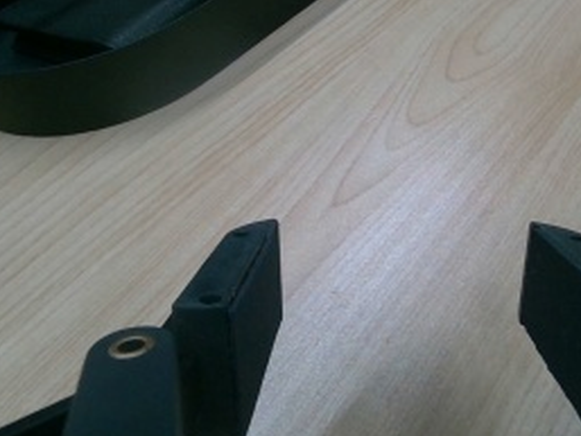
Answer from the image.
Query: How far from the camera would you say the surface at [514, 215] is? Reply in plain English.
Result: The estimated depth of the surface at [514, 215] from the camera is 14.7 centimeters.
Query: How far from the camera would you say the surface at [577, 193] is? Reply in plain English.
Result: The estimated depth of the surface at [577, 193] from the camera is 14.7 centimeters.
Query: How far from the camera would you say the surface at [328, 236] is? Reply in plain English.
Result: The estimated depth of the surface at [328, 236] from the camera is 15.9 centimeters.
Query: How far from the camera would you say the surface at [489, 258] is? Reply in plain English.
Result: The estimated depth of the surface at [489, 258] from the camera is 14.0 centimeters.
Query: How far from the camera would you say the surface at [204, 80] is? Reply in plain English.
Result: The estimated depth of the surface at [204, 80] from the camera is 22.5 centimeters.
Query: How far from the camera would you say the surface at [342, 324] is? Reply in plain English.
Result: The estimated depth of the surface at [342, 324] from the camera is 13.8 centimeters.
